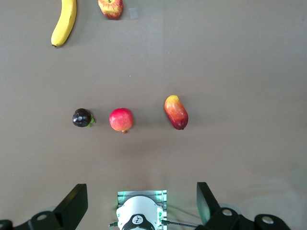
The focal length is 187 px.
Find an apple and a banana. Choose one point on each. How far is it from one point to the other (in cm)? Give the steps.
Apple: at (110, 7), depth ~ 50.9 cm
Banana: at (64, 21), depth ~ 54.2 cm
Difference in the image plane ~ 14.5 cm
Depth difference = 54.2 - 50.9 = 3.3 cm
Distance = sqrt(difference in the image plane**2 + depth difference**2) = sqrt(14.5**2 + 3.3**2) = 14.9 cm
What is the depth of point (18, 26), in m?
0.566
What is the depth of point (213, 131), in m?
0.681
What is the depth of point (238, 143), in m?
0.698
